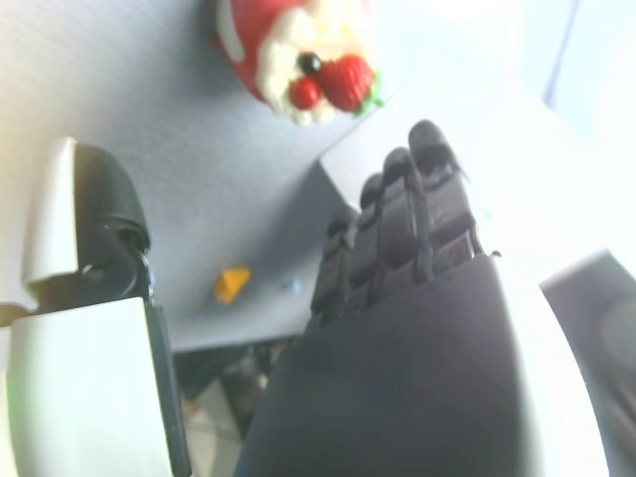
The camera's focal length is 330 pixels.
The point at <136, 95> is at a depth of sixteen centimetres.
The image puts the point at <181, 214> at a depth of twenty-four centimetres.
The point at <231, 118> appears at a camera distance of twenty centimetres.
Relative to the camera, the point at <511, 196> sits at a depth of twenty centimetres.
